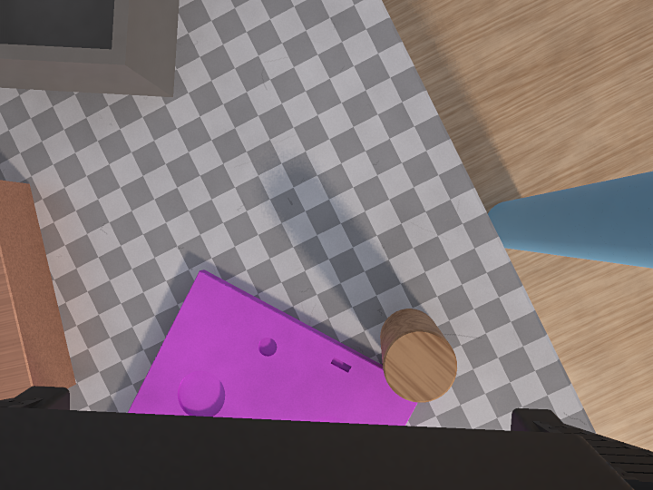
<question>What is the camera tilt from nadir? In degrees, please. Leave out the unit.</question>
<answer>5</answer>
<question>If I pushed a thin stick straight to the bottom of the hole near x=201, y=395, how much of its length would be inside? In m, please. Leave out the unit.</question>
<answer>0.004</answer>
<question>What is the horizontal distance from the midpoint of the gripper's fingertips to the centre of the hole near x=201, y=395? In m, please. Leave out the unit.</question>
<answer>0.097</answer>
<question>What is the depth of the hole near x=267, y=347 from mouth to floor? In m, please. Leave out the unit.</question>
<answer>0.004</answer>
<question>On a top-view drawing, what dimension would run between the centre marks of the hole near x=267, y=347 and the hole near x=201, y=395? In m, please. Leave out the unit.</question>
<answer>0.050</answer>
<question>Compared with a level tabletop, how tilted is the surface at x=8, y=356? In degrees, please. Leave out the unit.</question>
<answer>0</answer>
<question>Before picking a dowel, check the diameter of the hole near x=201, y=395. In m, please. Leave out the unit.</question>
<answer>0.029</answer>
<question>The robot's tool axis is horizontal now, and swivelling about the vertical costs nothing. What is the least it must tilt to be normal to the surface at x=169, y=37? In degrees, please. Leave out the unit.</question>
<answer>0</answer>
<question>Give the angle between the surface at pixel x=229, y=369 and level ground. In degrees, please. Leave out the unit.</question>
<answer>0</answer>
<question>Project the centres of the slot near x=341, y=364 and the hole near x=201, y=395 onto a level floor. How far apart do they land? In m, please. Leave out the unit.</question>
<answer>0.086</answer>
